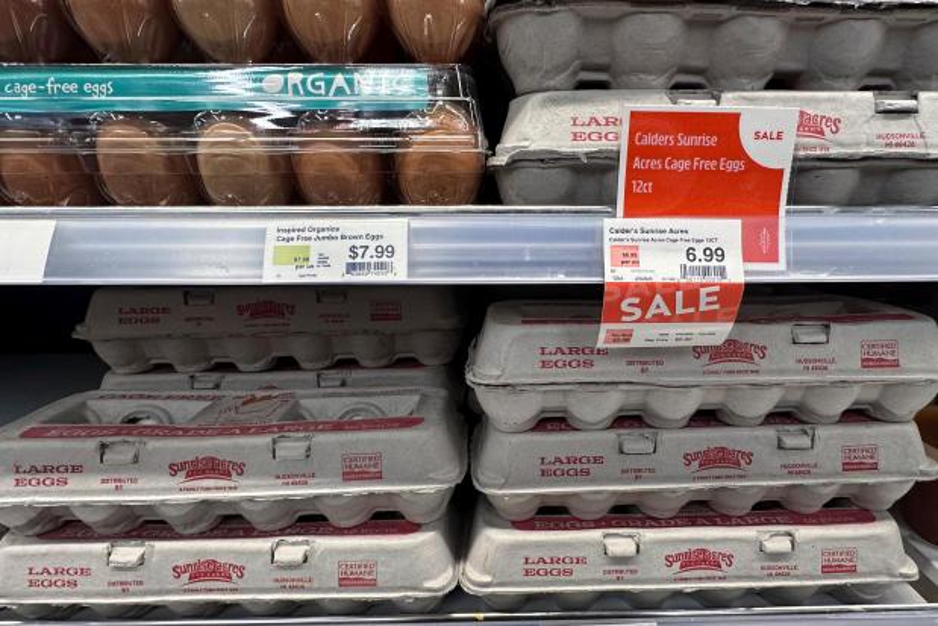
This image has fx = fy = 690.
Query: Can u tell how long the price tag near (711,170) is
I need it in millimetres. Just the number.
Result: 94
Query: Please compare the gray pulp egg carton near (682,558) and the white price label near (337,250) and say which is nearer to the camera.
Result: white price label
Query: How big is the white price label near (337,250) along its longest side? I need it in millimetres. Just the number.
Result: 77
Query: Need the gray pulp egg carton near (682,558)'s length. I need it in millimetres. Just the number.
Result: 289
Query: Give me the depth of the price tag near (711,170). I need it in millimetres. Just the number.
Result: 376
